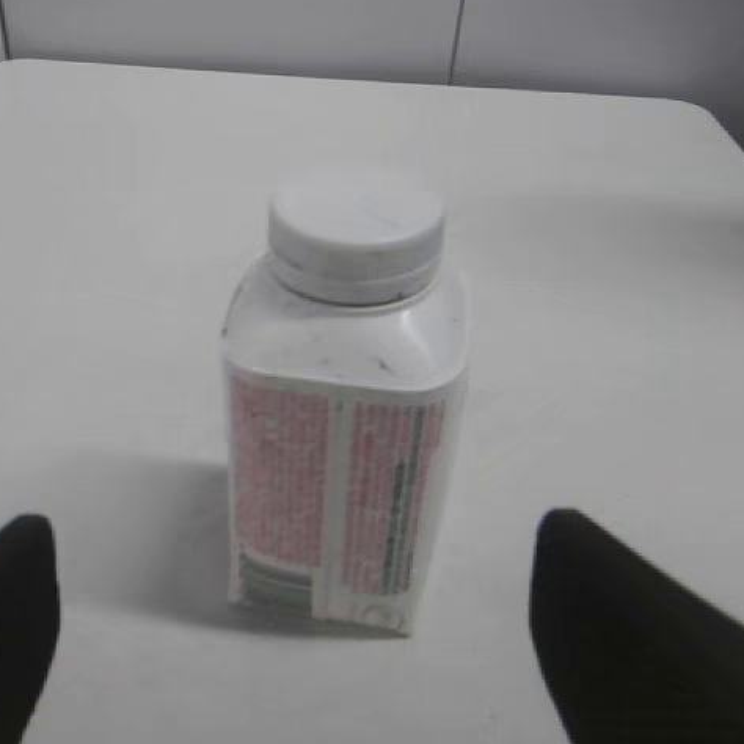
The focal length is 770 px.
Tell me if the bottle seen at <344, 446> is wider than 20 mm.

Yep.

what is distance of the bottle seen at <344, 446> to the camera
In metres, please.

0.173 m.

